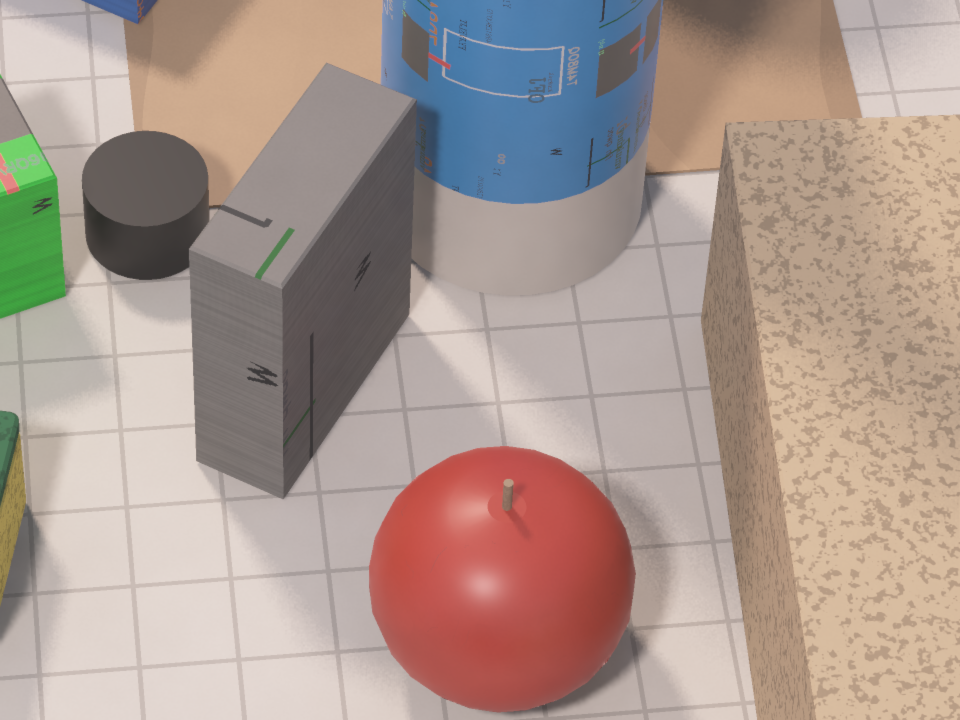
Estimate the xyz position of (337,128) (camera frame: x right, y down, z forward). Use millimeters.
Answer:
(-37, -60, 1044)

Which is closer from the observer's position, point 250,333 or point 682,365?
point 250,333

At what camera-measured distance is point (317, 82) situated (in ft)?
3.457

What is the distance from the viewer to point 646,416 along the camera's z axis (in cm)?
110.5

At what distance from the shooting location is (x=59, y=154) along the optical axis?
3.794ft

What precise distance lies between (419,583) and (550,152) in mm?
140

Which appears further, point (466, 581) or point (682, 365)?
point (682, 365)

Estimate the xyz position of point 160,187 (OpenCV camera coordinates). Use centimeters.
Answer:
(-8.9, -4.8, 111.8)

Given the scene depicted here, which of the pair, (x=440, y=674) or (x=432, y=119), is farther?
(x=432, y=119)

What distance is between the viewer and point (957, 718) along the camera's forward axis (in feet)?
3.101

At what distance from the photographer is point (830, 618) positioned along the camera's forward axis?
96.2 cm

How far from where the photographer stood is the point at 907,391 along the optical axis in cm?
100.5

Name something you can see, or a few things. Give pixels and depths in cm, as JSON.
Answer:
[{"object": "cylinder", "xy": [144, 203], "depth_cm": 111.4}]

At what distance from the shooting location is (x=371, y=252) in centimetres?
106.8

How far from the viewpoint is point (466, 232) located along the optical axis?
1.110 m

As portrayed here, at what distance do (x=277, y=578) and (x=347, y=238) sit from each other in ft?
0.311

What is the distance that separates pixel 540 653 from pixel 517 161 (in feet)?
0.493

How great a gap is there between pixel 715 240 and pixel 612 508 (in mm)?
98
